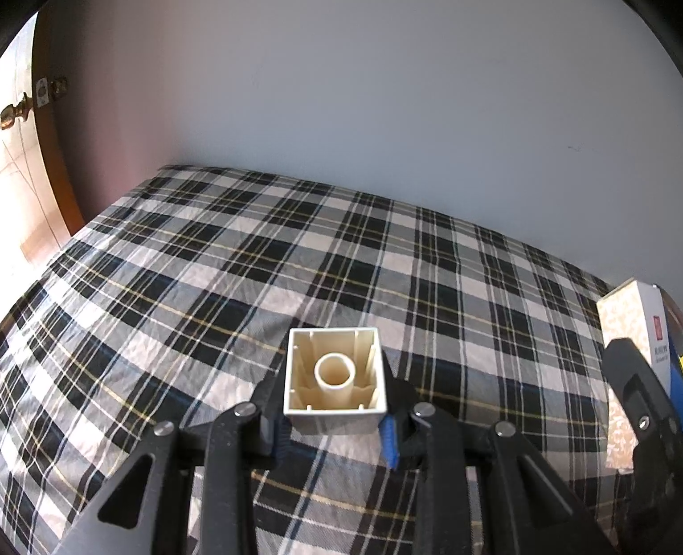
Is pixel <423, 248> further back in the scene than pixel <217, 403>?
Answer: yes
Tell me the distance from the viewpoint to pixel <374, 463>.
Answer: roughly 10.7 cm
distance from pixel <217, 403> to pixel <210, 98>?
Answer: roughly 34.7 cm
